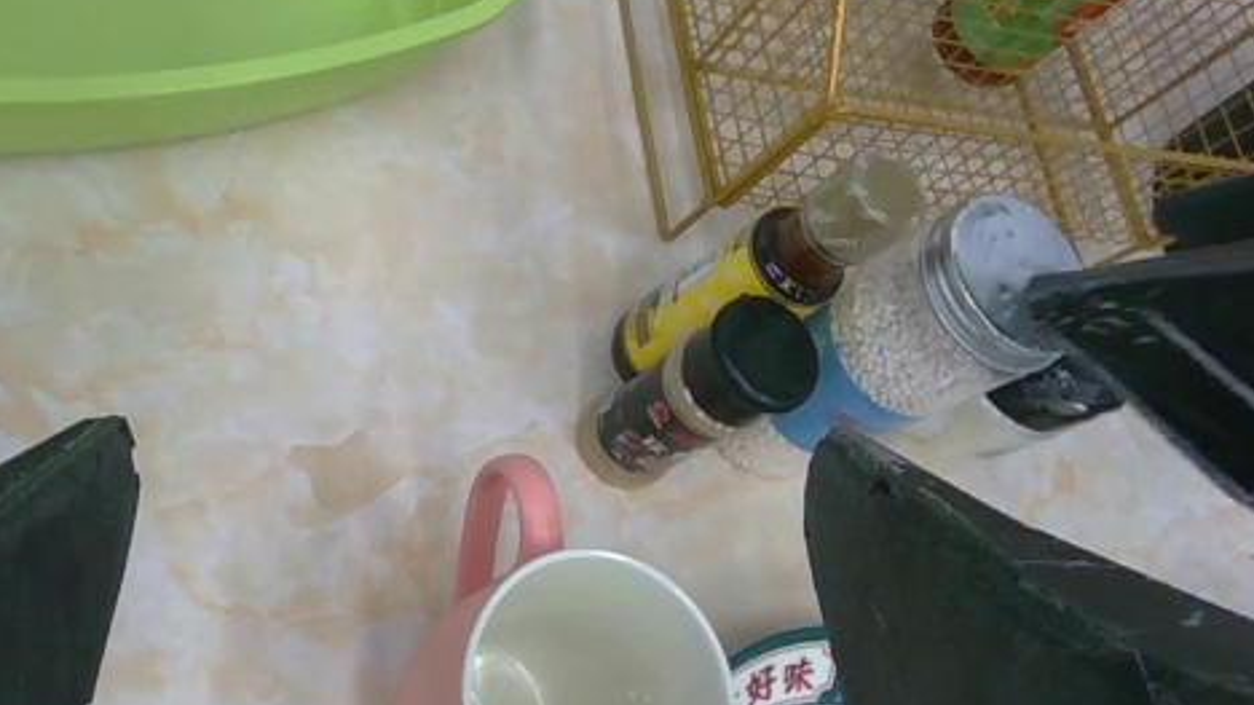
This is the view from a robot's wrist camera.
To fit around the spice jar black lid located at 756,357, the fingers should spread 0.039 m.
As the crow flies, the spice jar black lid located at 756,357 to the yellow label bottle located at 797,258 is 0.038 m.
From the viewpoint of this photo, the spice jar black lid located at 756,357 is 0.374 m away.
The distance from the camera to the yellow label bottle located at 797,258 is 0.386 m.
